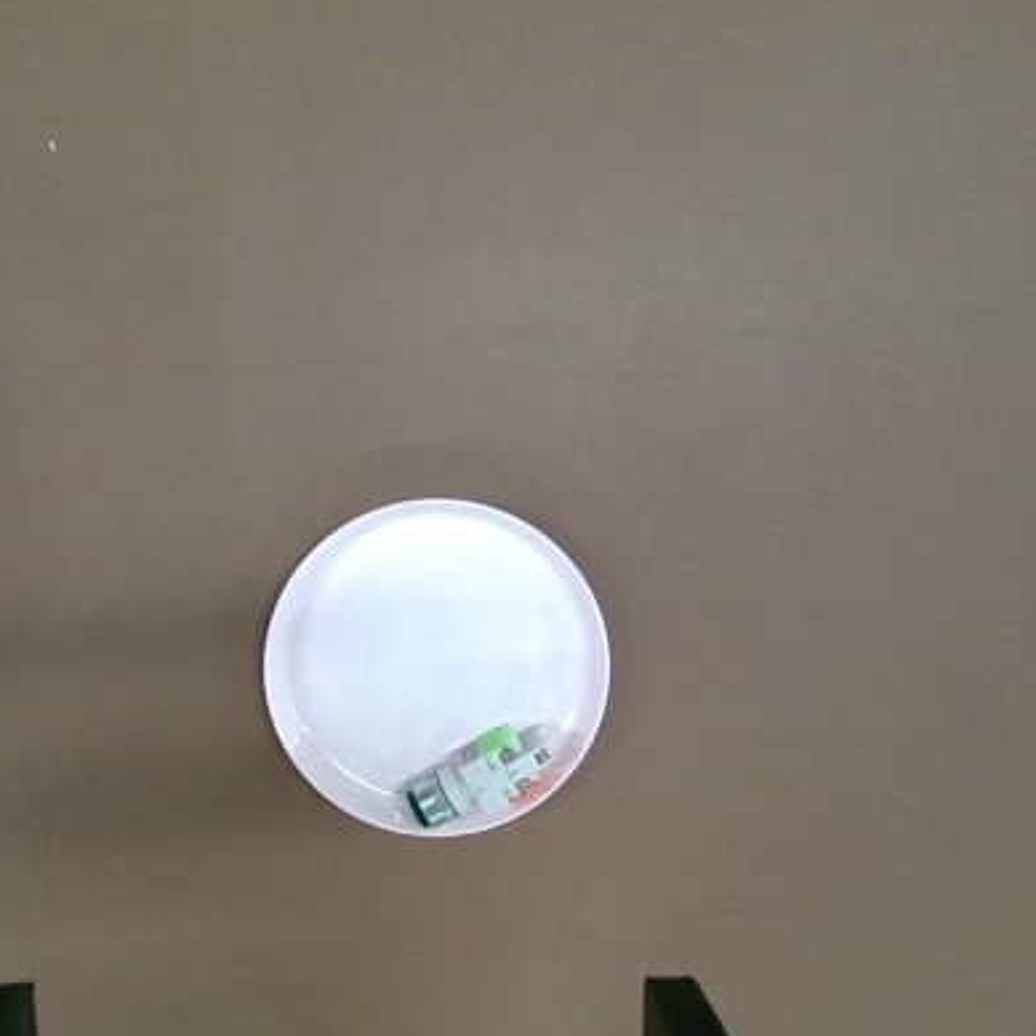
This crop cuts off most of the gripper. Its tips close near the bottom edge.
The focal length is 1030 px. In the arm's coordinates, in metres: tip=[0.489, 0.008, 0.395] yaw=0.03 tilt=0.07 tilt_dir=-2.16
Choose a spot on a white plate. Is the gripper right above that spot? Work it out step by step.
White plate: at (406, 621)
Where the gripper would land: (409, 608)
Gap right in the image ≈ -0.001 m
Gap up in the image ≈ -0.007 m
Image right, in the arm's axes = (cos(yaw), sin(yaw)) = (cos(0.03), sin(0.03)) = (1.000, 0.030)
Image up, in the arm's axes = (-sin(yaw), cos(yaw)) = (-0.030, 1.000)
Move = gap right × image right + gap up × image up = -0.001 × (1.000, 0.030) + (-0.007) × (-0.030, 1.000) = (-0.001, -0.007) m
Goal = tip + move = (0.489, 0.008) + (-0.001, -0.007) = (0.488, 0.001) m
Length of the move = √((-0.001)² + (-0.007)²) = 0.007 m
Lined up (within 0.02 m)? 0.007 < 0.02, so yes
